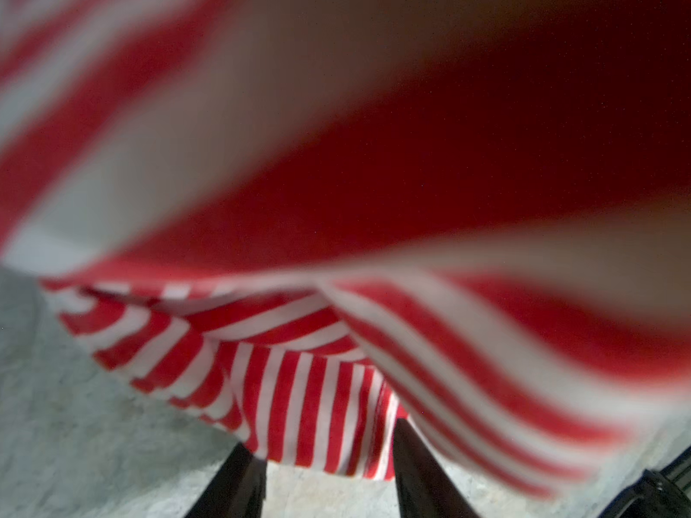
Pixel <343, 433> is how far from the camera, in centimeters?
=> 9.1 cm
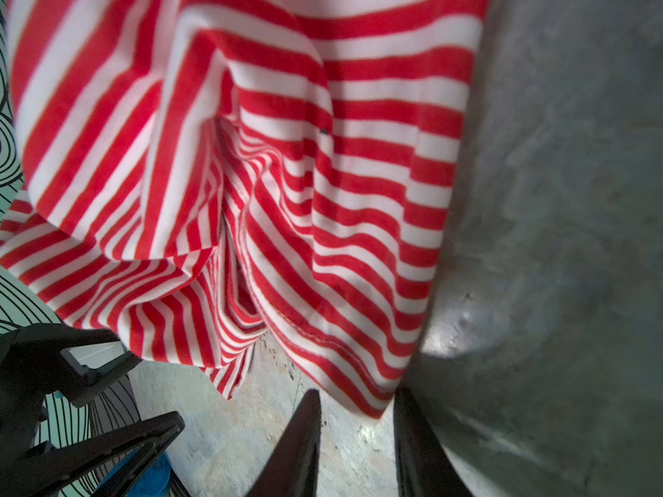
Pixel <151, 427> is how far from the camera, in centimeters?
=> 17.1 cm
